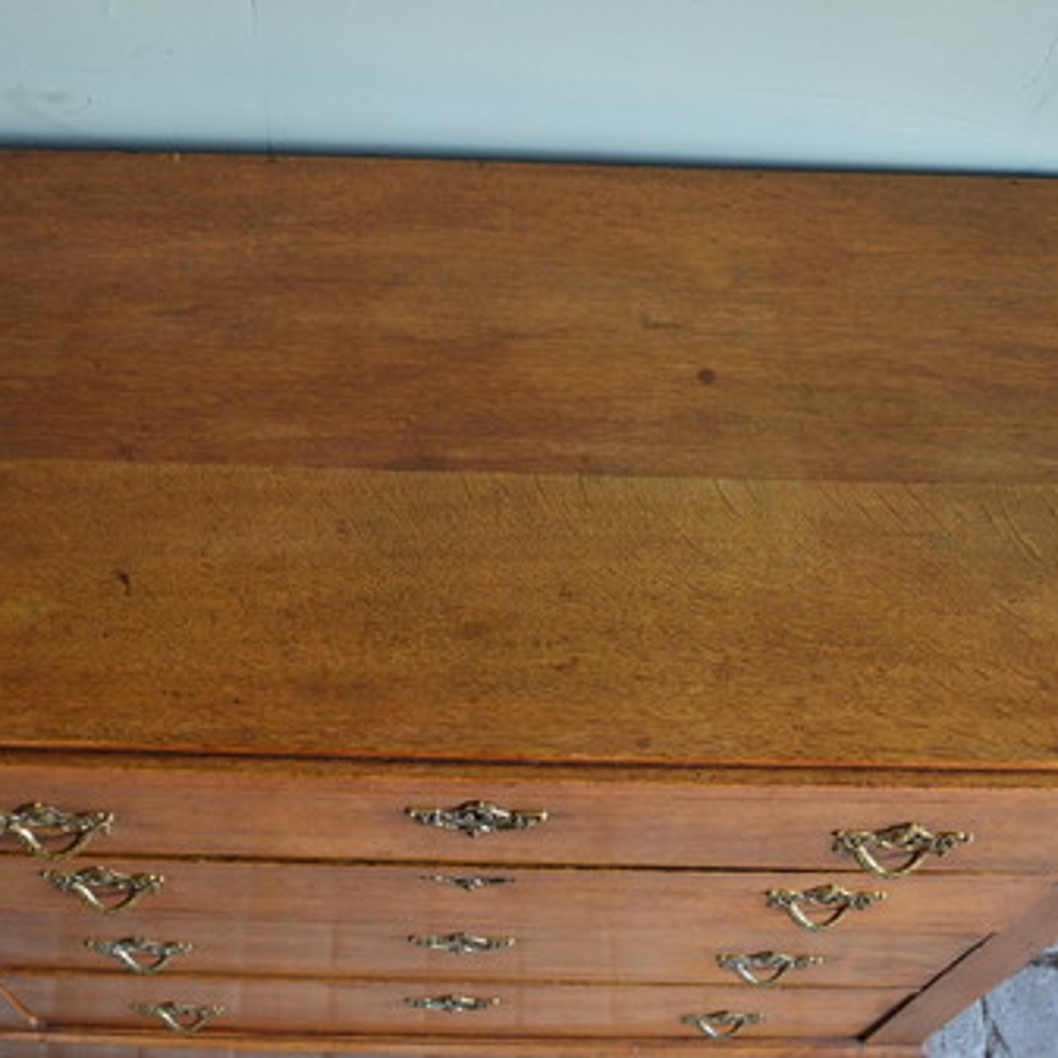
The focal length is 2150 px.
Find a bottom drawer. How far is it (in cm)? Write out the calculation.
Position in the image: (450, 1006)
Endpoints: (4, 981), (896, 1006)
Size in the image = √((896 - 4)² + (1006 - 981)²) = 892 px
Real size ≈ 82.1 cm
Depth = focal length × real size / size in the image = 2150 × 82.1 / 892 = 197.9 cm
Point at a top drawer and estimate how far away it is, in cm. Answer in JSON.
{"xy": [478, 824], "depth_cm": 147.7}
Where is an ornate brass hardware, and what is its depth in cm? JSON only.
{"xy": [48, 830], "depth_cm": 153.9}
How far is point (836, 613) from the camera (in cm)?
145.1
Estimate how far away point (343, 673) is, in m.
1.421
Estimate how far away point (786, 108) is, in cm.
163.7
